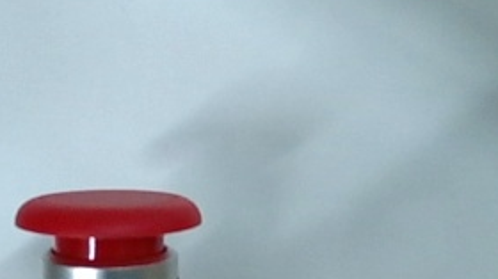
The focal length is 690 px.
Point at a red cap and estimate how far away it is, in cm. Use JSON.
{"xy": [100, 226], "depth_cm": 13.9}
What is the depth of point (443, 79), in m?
0.19
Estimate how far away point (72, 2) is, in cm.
18.6
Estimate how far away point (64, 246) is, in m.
0.14
